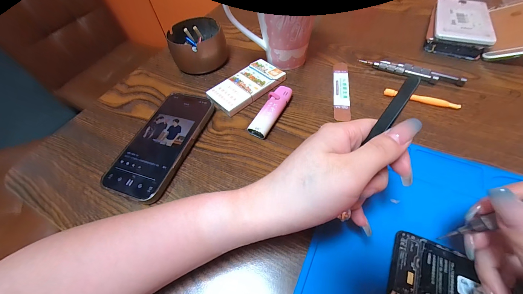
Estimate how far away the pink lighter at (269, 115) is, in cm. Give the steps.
Edge pixels: (286, 86), (254, 136)
Real size across the view: about 7.6 cm
Size in the image = sqrt((286 - 254)^2 + (136 - 86)^2) = 59 px
Focal length: about 220 px
Distance from the camera = focal length * real size / size in the image = 220 * 7.6 / 59 = 28.3 cm
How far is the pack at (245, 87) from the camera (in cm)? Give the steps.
Edge pixels: (216, 105), (274, 66)
Real size across the view: about 10.0 cm
Size in the image = sqrt((274 - 216)^2 + (105 - 66)^2) = 70 px
Distance from the camera = focal length * real size / size in the image = 220 * 10.0 / 70 = 31.4 cm
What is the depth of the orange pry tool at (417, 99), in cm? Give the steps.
Edge pixels: (383, 91), (461, 107)
Real size across the view: about 10.0 cm
Size in the image = sqrt((461 - 383)^2 + (107 - 91)^2) = 80 px
Distance from the camera = focal length * real size / size in the image = 220 * 10.0 / 80 = 27.5 cm
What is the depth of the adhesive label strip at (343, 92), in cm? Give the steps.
Edge pixels: (340, 62), (342, 121)
Real size across the view: about 8.1 cm
Size in the image = sqrt((342 - 340)^2 + (121 - 62)^2) = 59 px
Distance from the camera = focal length * real size / size in the image = 220 * 8.1 / 59 = 30.2 cm
